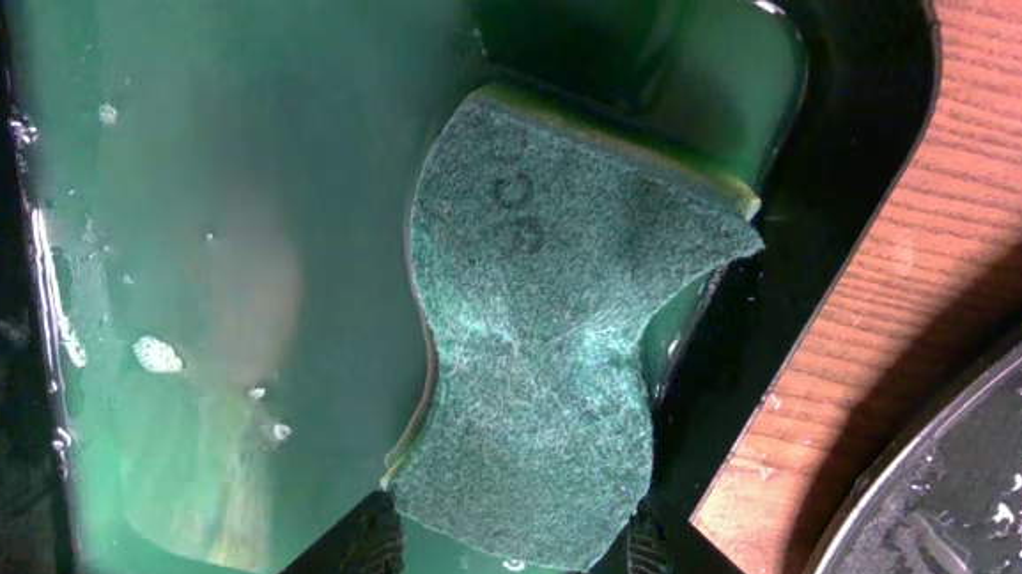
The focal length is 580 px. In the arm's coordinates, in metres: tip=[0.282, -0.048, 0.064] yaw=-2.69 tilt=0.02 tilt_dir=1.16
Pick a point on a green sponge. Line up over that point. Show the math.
Green sponge: at (553, 337)
Where the gripper would land: (514, 375)
Error right in the image ≈ 0.009 m
Error up in the image ≈ 0.011 m
Image right, in the arm's axes = (cos(yaw), sin(yaw)) = (cos(-2.69), sin(-2.69)) = (-0.900, -0.436)
Image up, in the arm's axes = (-sin(yaw), cos(yaw)) = (0.436, -0.900)
Move = error right × image right + error up × image up = 0.009 × (-0.900, -0.436) + 0.011 × (0.436, -0.900) = (-0.003, -0.014) m
New position = tip + move = (0.282, -0.048) + (-0.003, -0.014) = (0.279, -0.062) m
Distance to move = √((-0.003)² + (-0.014)²) = 0.014 m
Lined up before moving (within 0.02 m)? 0.014 < 0.02, so yes
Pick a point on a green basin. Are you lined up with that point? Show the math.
Green basin: at (209, 266)
Where the gripper would land: (514, 375)
Error right in the image ≈ -0.084 m
Error up in the image ≈ 0.015 m
Image right, in the arm's axes = (cos(yaw), sin(yaw)) = (cos(-2.69), sin(-2.69)) = (-0.900, -0.436)
Image up, in the arm's axes = (-sin(yaw), cos(yaw)) = (0.436, -0.900)
Move = error right × image right + error up × image up = -0.084 × (-0.900, -0.436) + 0.015 × (0.436, -0.900) = (0.082, 0.023) m
New position = tip + move = (0.282, -0.048) + (0.082, 0.023) = (0.364, -0.025) m
Distance to move = √(0.082² + 0.023²) = 0.085 m
Lined up (within 0.02 m)? 0.085 ≥ 0.02, so no
